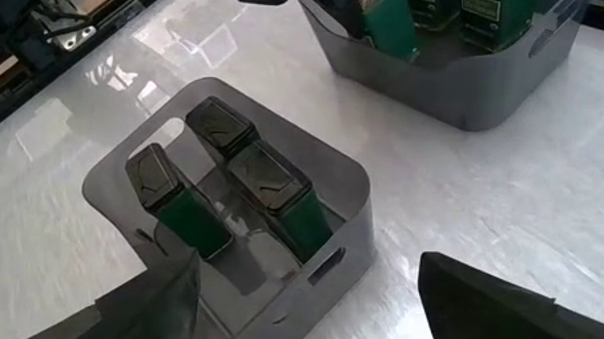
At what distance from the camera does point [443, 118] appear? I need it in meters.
0.357
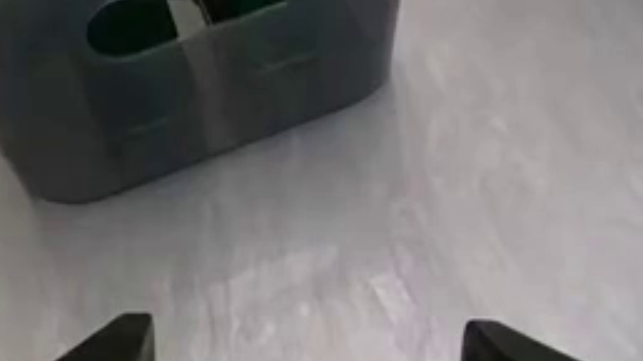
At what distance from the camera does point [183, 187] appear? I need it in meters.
0.239
